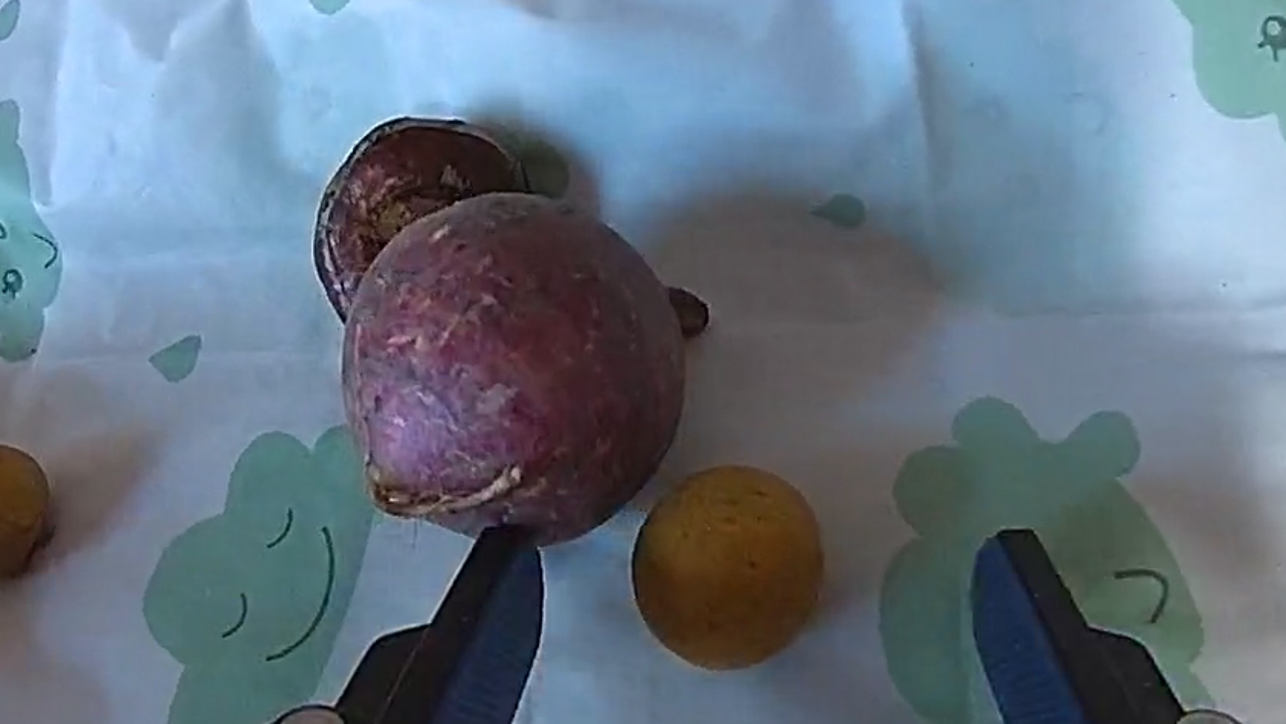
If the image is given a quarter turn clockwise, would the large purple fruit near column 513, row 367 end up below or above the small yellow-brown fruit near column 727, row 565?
Above
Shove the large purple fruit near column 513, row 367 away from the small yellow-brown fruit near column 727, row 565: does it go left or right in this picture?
Left
